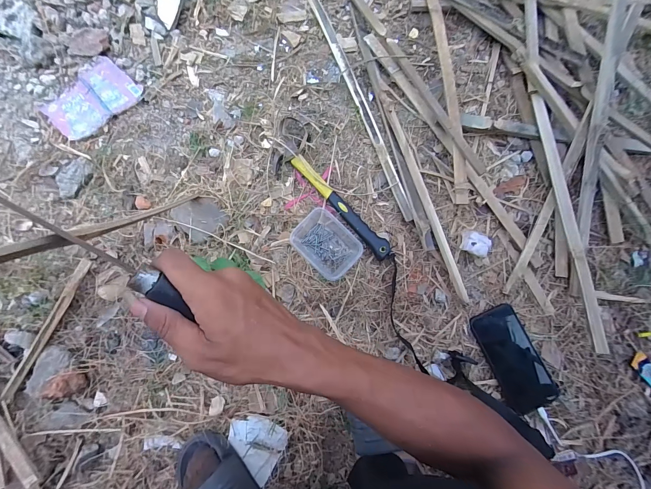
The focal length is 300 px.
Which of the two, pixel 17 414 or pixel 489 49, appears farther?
pixel 489 49

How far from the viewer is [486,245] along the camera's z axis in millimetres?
517

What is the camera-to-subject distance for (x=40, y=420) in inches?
19.42

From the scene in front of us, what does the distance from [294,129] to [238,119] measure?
108 mm

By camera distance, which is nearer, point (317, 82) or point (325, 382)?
point (325, 382)

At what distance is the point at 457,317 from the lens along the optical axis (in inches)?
21.10

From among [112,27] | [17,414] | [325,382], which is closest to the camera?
[325,382]

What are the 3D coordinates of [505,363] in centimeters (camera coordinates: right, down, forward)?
(30.9, 20.5, 52.2)

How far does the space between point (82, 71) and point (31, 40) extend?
0.316 feet

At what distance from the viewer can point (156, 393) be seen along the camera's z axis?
51.5 cm

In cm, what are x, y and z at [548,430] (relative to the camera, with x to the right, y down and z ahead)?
(37.1, 30.9, 50.6)

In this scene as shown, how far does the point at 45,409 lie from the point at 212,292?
53.2 centimetres

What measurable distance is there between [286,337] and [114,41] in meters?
0.68

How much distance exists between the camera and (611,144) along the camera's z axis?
53.1 cm

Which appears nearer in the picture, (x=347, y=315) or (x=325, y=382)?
(x=325, y=382)

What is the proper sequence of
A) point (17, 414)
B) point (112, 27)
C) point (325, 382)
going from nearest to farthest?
point (325, 382) < point (17, 414) < point (112, 27)

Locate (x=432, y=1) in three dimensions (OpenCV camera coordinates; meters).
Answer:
(0.203, -0.460, 0.577)

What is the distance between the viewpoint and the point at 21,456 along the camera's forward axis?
1.533 ft

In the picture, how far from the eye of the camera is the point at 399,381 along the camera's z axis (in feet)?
0.85

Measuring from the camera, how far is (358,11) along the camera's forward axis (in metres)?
0.59

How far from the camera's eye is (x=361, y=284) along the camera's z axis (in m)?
0.53

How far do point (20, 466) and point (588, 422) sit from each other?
92.0cm

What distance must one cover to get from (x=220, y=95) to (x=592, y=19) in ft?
2.42
